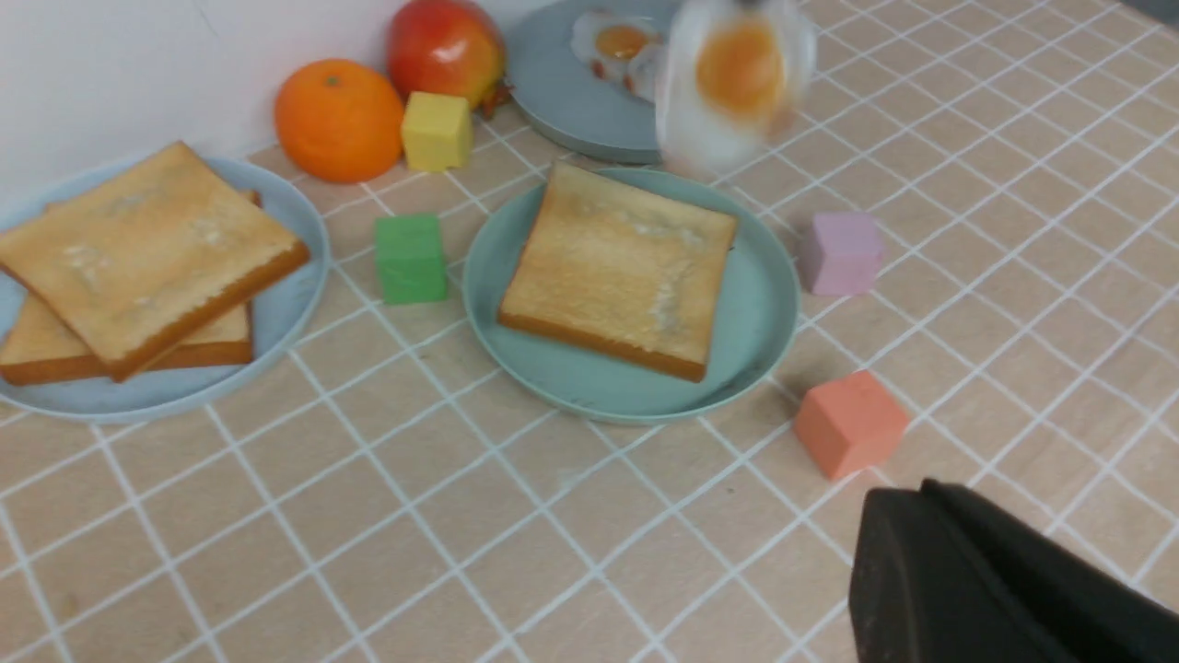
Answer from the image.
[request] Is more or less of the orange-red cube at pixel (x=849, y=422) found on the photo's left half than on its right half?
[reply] Less
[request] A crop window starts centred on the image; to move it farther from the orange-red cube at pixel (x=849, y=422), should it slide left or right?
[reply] Left
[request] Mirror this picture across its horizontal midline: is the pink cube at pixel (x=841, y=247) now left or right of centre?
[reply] Right
